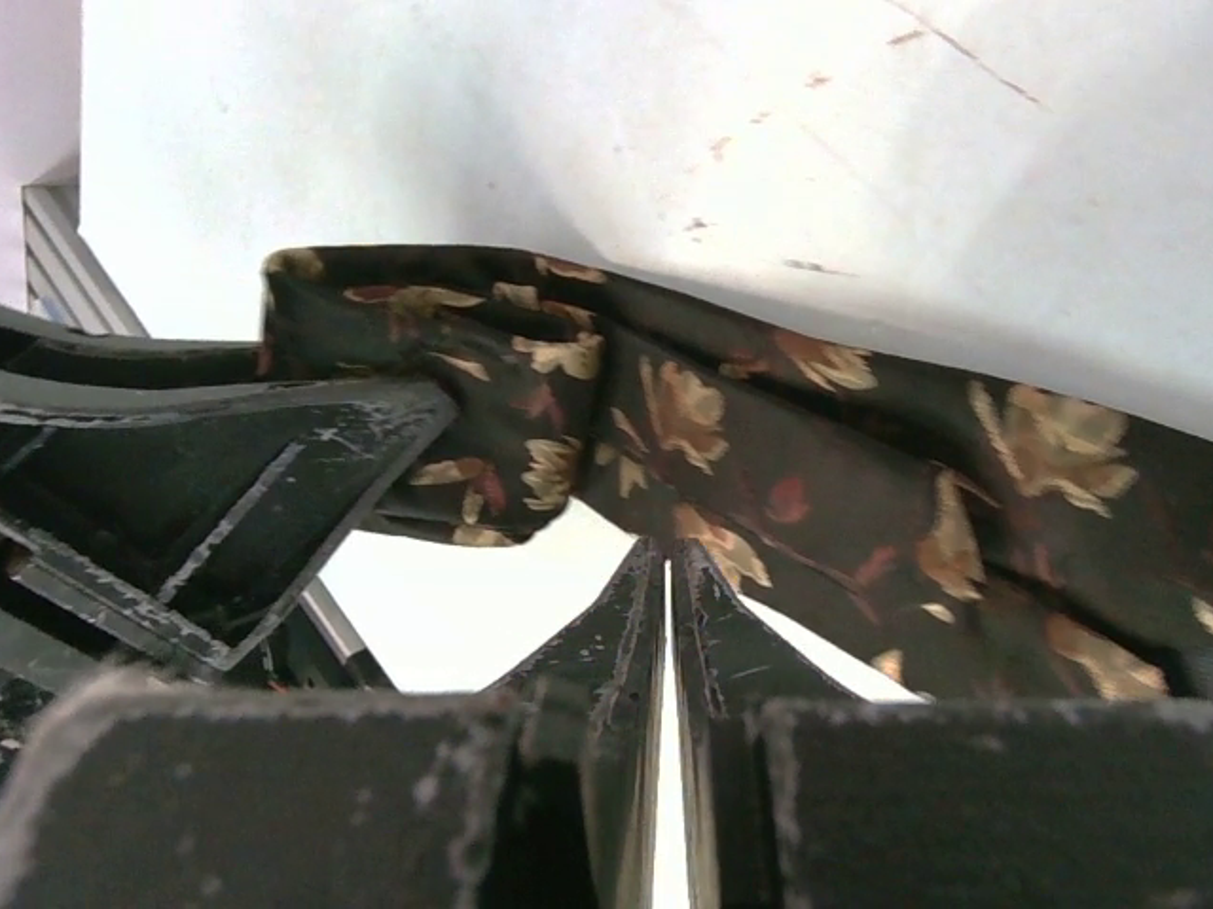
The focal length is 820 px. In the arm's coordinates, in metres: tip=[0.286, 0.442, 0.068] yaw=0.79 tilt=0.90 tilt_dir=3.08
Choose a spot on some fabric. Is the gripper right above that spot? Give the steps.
Fabric: pixel (1011, 538)
Where the gripper would land: (791, 496)
Error right in the picture ≈ 0.046 m
Error up in the picture ≈ -0.001 m
Picture right, in the arm's axes = (cos(yaw), sin(yaw)) = (cos(0.79), sin(0.79)) = (0.704, 0.710)
Picture up, in the arm's axes = (-sin(yaw), cos(yaw)) = (-0.710, 0.704)
Move = error right · picture right + error up · picture up = 0.046 · (0.704, 0.710) + (-0.001) · (-0.710, 0.704) = (0.033, 0.032) m
Target = tip + move = (0.286, 0.442) + (0.033, 0.032) = (0.319, 0.474) m
Distance to move = √(0.033² + 0.032²) = 0.046 m
Lined up (within 0.02 m)? 0.046 ≥ 0.02, so no
